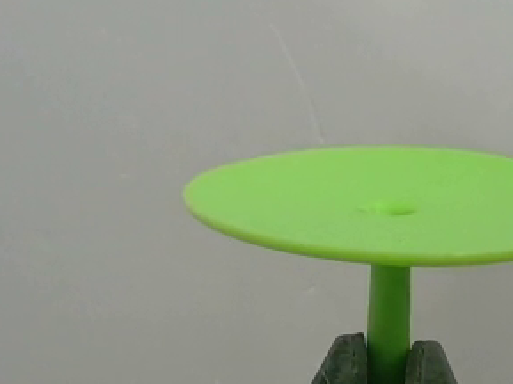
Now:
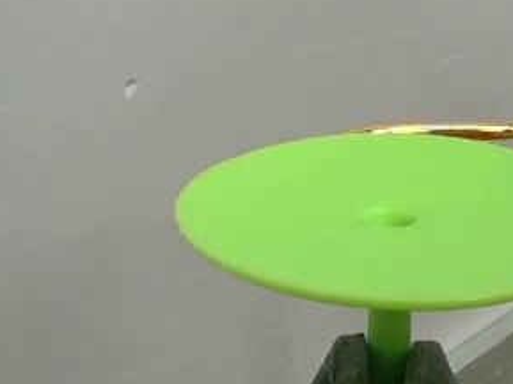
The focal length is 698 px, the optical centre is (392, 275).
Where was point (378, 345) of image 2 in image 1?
on the gripper
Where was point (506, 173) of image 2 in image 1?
moved
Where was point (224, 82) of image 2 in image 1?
out of view
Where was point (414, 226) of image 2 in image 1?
moved
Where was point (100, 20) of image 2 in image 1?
out of view
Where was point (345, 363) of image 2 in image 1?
on the gripper
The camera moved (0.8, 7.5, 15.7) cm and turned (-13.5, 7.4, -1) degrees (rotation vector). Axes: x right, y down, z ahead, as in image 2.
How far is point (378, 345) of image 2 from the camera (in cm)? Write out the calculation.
In image 1: it moves with the camera, so can't triangulate
Depth: about 12.6 cm
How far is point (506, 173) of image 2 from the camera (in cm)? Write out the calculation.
In image 1: it moved, so can't triangulate
Depth: about 13.7 cm
